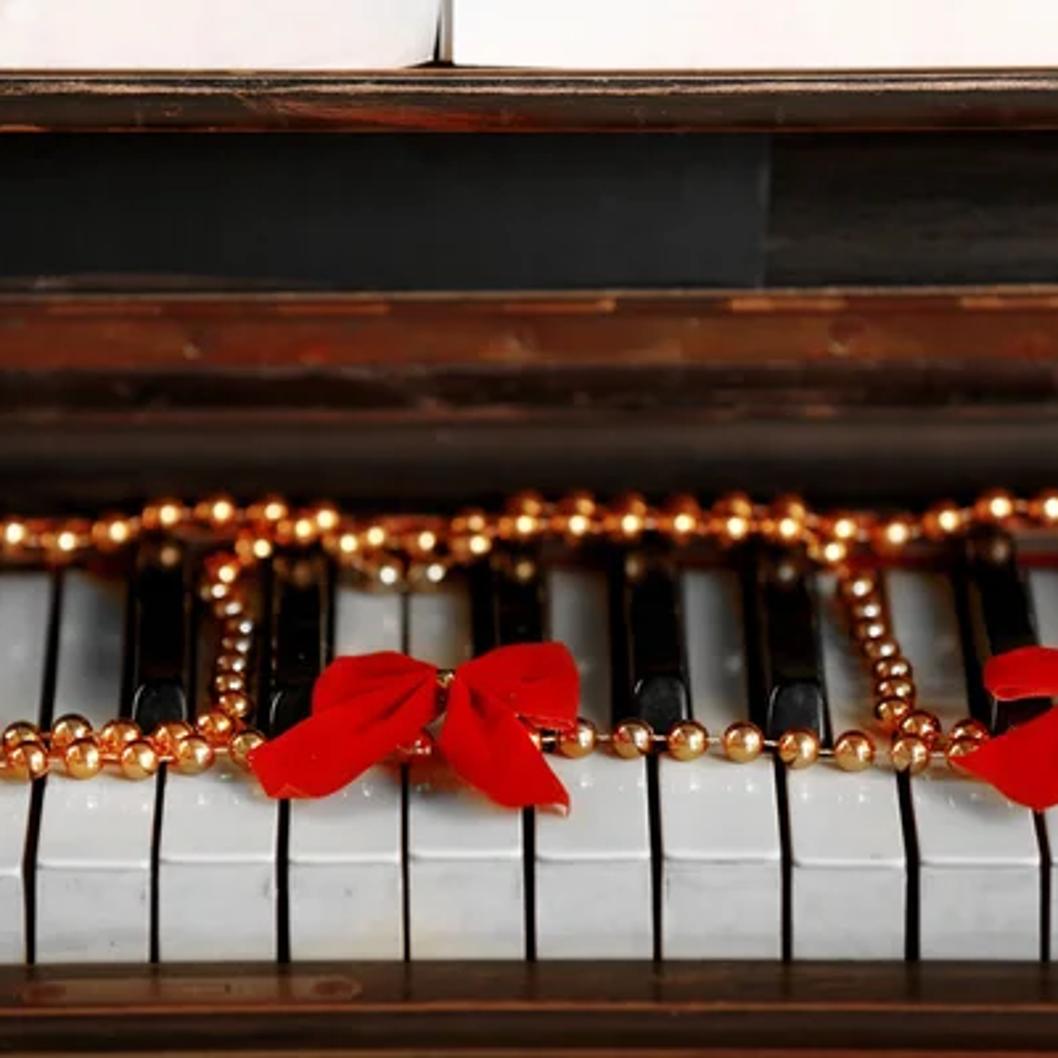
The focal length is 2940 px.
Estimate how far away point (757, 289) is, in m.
0.538
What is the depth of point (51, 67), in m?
0.516
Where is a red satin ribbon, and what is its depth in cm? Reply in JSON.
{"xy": [411, 704], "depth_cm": 56.7}
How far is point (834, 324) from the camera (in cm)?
55.2
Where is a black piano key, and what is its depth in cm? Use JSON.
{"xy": [993, 622], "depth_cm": 58.9}
